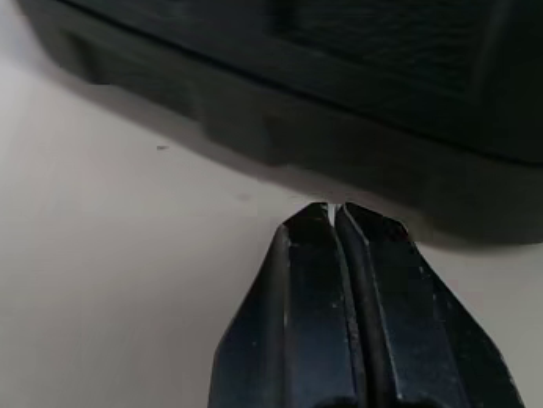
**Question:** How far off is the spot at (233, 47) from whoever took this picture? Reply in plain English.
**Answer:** Close to 10.4 centimetres.

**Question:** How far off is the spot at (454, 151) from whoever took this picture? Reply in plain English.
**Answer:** Close to 9.7 centimetres.

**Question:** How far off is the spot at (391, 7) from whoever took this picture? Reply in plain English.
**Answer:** Close to 8.3 centimetres.

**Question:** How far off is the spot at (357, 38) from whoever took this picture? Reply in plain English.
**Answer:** Close to 8.9 centimetres.

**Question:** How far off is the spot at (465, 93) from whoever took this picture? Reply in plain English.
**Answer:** Close to 8.7 centimetres.

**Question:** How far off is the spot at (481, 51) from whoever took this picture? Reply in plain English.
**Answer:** Close to 8.1 centimetres.

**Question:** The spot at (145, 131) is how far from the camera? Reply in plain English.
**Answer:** About 13.7 centimetres from the camera.

